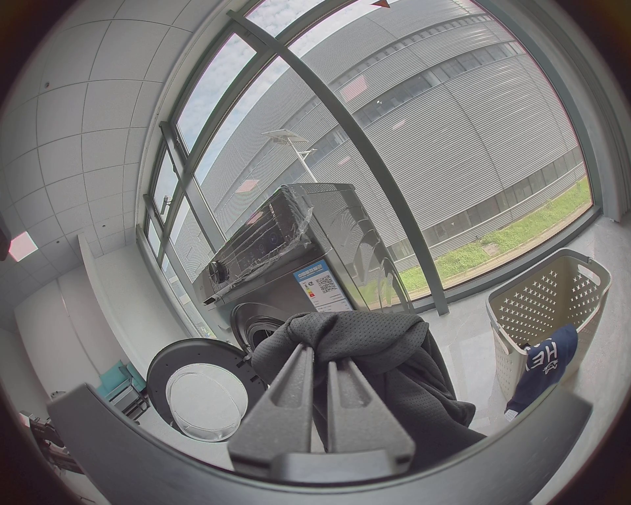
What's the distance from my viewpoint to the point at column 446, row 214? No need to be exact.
About 77 centimeters.
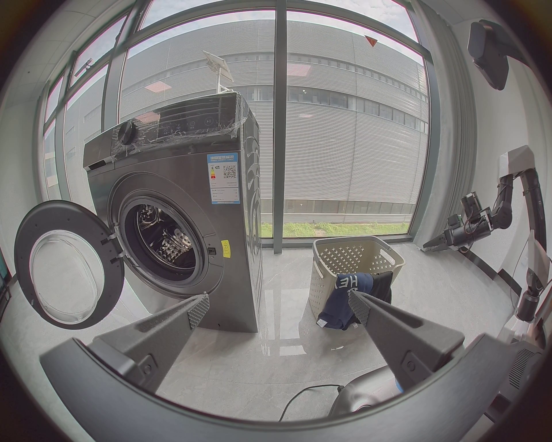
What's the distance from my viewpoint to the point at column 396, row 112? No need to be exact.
About 84 centimeters.
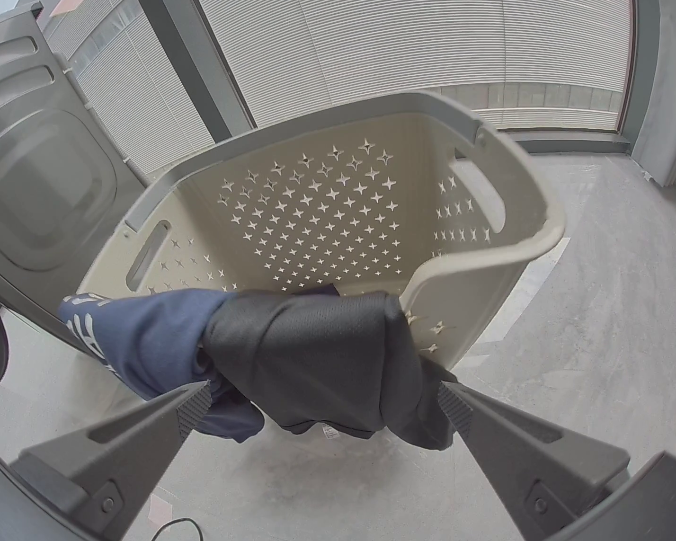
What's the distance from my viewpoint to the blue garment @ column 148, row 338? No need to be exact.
About 12 centimeters.
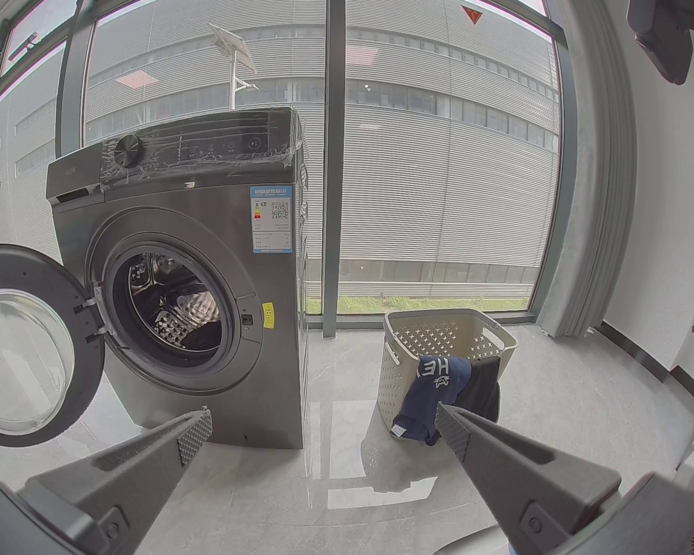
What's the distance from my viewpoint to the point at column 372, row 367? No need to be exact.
About 100 centimeters.
